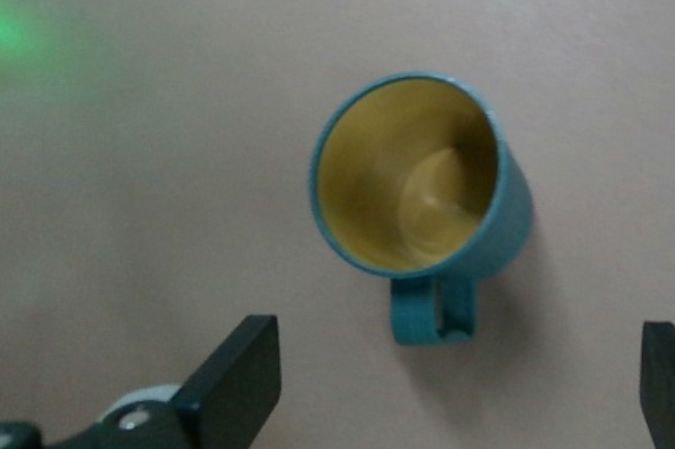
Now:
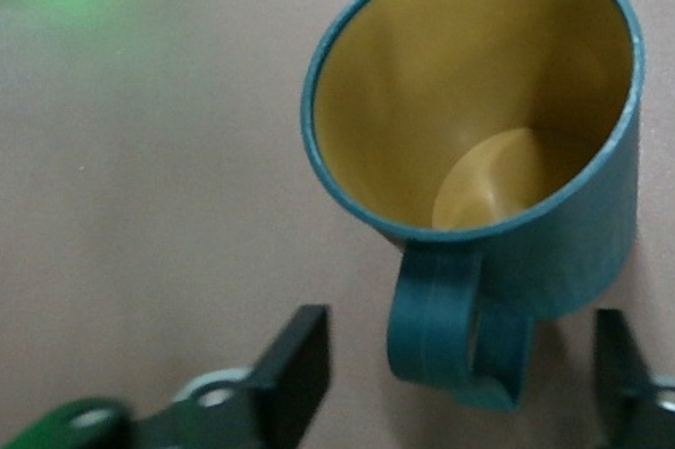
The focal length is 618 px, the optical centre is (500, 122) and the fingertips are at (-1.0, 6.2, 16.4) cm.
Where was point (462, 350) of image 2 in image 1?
[435, 326]
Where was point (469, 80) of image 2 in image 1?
[404, 135]
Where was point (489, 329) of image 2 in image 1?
[447, 293]
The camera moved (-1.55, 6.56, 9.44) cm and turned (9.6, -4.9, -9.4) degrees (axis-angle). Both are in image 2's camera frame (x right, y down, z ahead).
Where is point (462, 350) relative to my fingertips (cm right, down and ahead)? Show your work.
In image 1: (435, 326)
Lens distortion: small
Corrected for the turn = (435, 326) rotated by (-9.6, 4.9, 9.4) degrees = (442, 436)
Parallax in y = 436 - 350 = 86 px
Pixels from centre = 436 - 122 = 314 px
Depth = (focal length * move down - pixels from centre * move ahead) / parallax = (618 * 6.56 - 314 * 9.44) / 86 = (4054.08 - 2964.16) / 86 = 1089.92 / 86 = 12.7 cm
Right of the camera = (x - centre x) * depth / focal length = (462 - 500) * 12.7 / 618 = -0.8 cm
Down from the camera = (y - centre y) * depth / focal length = (350 - 122) * 12.7 / 618 = 4.7 cm
Offset = (right, down, depth) - fingertips = (-0.8, 4.7, 12.7) - (-1.0, 6.2, 16.4) = (0.2, -1.5, -3.7) cm
Between the fingers? no
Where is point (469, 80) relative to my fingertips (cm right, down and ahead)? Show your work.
In image 1: (404, 135)
Lens distortion: small
Corrected for the turn = (404, 135) rotated by (-9.6, 4.9, 9.4) degrees = (447, 227)
Parallax in y = 227 - 80 = 147 px
Pixels from centre = 227 - 122 = 105 px
Depth = (focal length * move down - pixels from centre * move ahead) / parallax = (618 * 6.56 - 105 * 9.44) / 147 = (4054.08 - 991.2) / 147 = 3062.88 / 147 = 20.8 cm
Right of the camera = (x - centre x) * depth / focal length = (469 - 500) * 20.8 / 618 = -1.0 cm
Down from the camera = (y - centre y) * depth / focal length = (80 - 122) * 20.8 / 618 = -1.4 cm
Offset = (right, down, depth) - fingertips = (-1.0, -1.4, 20.8) - (-1.0, 6.2, 16.4) = (0.0, -7.6, 4.4) cm
Between the fingers? no
